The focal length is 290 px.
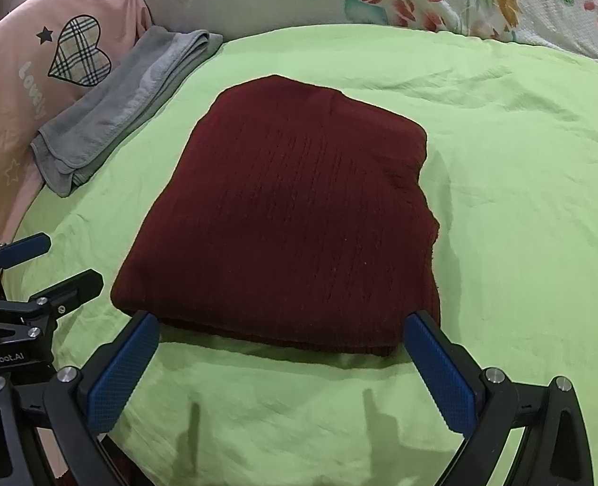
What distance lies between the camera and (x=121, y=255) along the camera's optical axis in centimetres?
29.1

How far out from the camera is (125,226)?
0.32 metres

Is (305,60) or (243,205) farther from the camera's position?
(305,60)

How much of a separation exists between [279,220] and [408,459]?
7.01 inches

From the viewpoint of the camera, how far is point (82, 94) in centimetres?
52.6

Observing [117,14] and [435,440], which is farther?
[117,14]

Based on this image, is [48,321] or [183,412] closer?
[48,321]

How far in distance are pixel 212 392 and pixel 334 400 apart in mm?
88

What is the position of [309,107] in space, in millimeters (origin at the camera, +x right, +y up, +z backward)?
(12, 139, -277)

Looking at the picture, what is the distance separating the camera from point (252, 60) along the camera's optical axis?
47.6 centimetres

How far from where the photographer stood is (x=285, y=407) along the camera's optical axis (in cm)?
17.3

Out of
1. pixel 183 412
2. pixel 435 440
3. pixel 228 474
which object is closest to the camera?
pixel 435 440

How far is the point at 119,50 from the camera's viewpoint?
56.2 cm

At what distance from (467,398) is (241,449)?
0.526 ft

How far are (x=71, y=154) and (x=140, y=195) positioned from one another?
0.25 meters

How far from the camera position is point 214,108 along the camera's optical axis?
288 millimetres

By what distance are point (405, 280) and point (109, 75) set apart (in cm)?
83.2

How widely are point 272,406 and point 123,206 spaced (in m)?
0.32

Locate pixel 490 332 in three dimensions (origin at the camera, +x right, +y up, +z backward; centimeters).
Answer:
(12.6, -6.0, -15.5)

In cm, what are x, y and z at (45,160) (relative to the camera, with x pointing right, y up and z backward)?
(-58.8, 18.8, -46.7)

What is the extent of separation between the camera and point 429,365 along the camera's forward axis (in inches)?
3.69

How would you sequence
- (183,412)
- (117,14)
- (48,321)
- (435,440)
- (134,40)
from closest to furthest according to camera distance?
(48,321), (435,440), (183,412), (117,14), (134,40)

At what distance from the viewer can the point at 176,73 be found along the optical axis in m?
0.51
